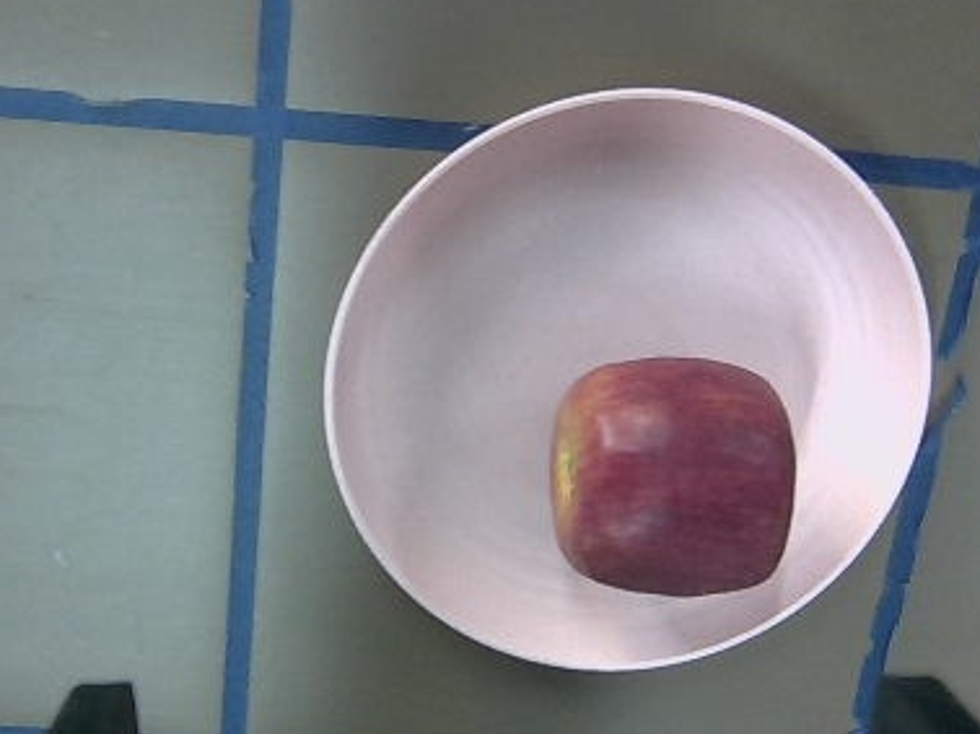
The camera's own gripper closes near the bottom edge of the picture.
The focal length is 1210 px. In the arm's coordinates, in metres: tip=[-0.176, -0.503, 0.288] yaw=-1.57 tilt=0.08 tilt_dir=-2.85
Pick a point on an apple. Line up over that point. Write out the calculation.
Apple: at (670, 447)
Going straight down, the gripper lands at: (445, 316)
Error right in the picture ≈ 0.063 m
Error up in the picture ≈ -0.027 m
Picture right, in the arm's axes = (cos(yaw), sin(yaw)) = (cos(-1.57), sin(-1.57)) = (0.001, -1.000)
Picture up, in the arm's axes = (-sin(yaw), cos(yaw)) = (1.000, 0.001)
Move = error right * picture right + error up * picture up = 0.063 * (0.001, -1.000) + (-0.027) * (1.000, 0.001) = (-0.027, -0.063) m
Goal = tip + move = (-0.176, -0.503) + (-0.027, -0.063) = (-0.203, -0.566) m
Length of the move = sqrt((-0.027)^2 + (-0.063)^2) = 0.069 m
Lined up to begin with (within 0.02 m)? 0.069 >= 0.02, so no
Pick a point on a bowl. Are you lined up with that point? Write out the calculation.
Bowl: at (618, 226)
Going straight down, the gripper lands at: (445, 316)
Error right in the picture ≈ 0.057 m
Error up in the picture ≈ 0.028 m
Picture right, in the arm's axes = (cos(yaw), sin(yaw)) = (cos(-1.57), sin(-1.57)) = (0.001, -1.000)
Picture up, in the arm's axes = (-sin(yaw), cos(yaw)) = (1.000, 0.001)
Move = error right * picture right + error up * picture up = 0.057 * (0.001, -1.000) + 0.028 * (1.000, 0.001) = (0.028, -0.057) m
Goal = tip + move = (-0.176, -0.503) + (0.028, -0.057) = (-0.148, -0.560) m
Length of the move = sqrt(0.028^2 + (-0.057)^2) = 0.064 m
Lined up (within 0.02 m)? 0.064 >= 0.02, so no
